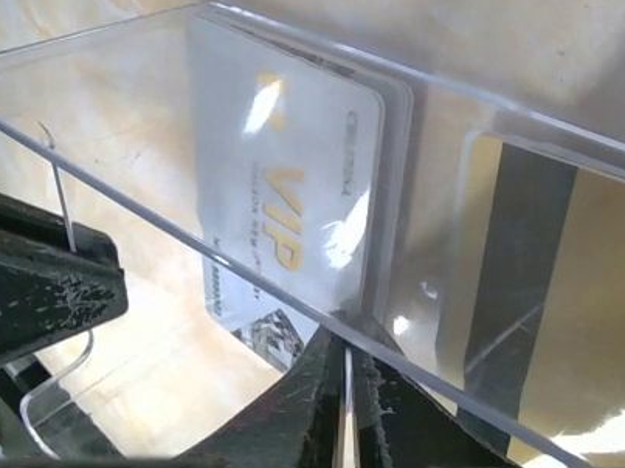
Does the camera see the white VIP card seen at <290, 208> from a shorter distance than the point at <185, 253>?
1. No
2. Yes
2
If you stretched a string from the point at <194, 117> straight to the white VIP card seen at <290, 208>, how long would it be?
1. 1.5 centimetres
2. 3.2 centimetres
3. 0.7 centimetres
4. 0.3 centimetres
2
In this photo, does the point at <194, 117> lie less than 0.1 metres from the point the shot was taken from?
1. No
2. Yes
1
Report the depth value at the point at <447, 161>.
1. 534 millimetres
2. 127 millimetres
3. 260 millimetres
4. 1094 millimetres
2
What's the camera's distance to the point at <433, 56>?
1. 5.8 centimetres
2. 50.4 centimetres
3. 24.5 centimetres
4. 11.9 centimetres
4
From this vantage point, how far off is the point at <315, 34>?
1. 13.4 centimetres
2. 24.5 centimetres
1
